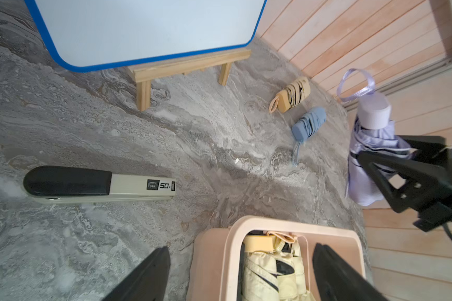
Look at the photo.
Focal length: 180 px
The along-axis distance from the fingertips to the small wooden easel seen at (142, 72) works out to 6.3 in.
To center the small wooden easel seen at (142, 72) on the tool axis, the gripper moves 4.6 in to the left and 2.9 in up.
